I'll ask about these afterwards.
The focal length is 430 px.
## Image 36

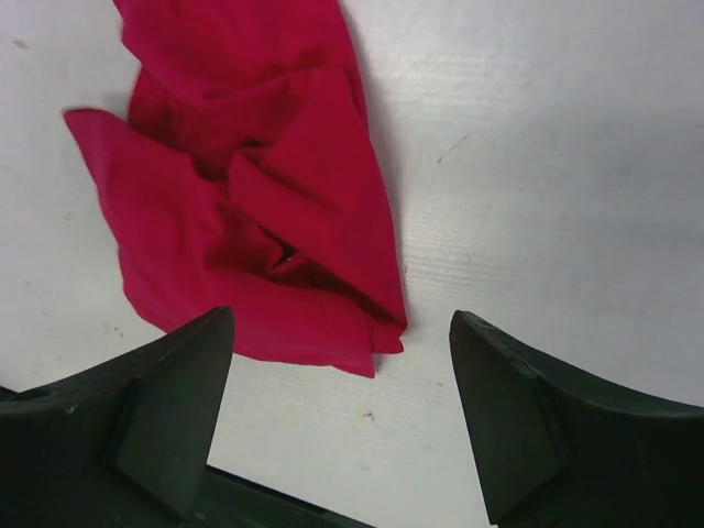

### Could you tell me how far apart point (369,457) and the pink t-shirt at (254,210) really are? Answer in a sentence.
The distance is about 206 mm.

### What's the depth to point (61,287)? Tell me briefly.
389 mm from the camera.

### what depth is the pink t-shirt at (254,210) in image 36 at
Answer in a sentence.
I'd estimate 238 mm.

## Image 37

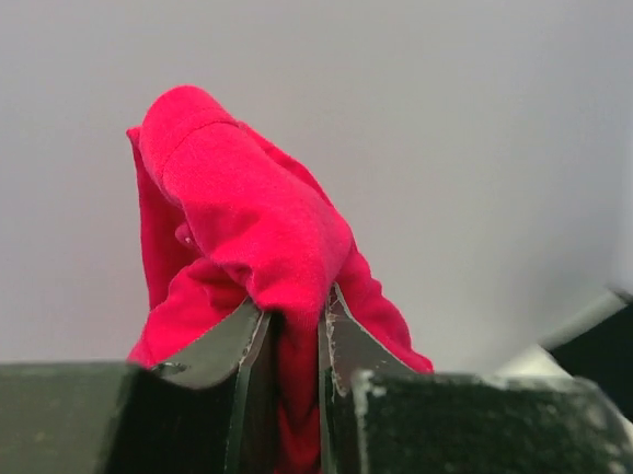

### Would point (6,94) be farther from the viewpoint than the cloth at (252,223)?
yep

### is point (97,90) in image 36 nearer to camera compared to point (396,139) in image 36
nope

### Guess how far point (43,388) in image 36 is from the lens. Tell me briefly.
76 mm from the camera.

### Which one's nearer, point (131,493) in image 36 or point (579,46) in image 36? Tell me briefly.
Closer: point (131,493) in image 36

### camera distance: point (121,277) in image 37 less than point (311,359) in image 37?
nope

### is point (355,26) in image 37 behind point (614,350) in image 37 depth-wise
nope

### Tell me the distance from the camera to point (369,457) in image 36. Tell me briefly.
About 324 mm.

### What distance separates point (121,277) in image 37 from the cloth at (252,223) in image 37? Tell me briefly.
Somewhere around 404 mm.

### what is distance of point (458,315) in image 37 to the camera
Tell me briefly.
Around 772 mm.

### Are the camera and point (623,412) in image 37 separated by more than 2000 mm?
nope

